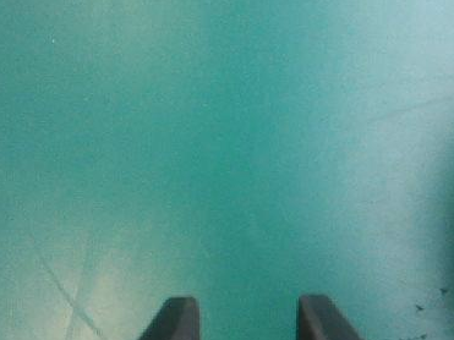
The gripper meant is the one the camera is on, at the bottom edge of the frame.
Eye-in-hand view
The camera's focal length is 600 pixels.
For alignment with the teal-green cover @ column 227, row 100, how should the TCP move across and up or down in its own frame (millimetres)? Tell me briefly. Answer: Just 8 mm left and 5 mm up.
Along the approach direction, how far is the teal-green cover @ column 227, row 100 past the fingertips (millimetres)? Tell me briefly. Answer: Approximately 182 mm.
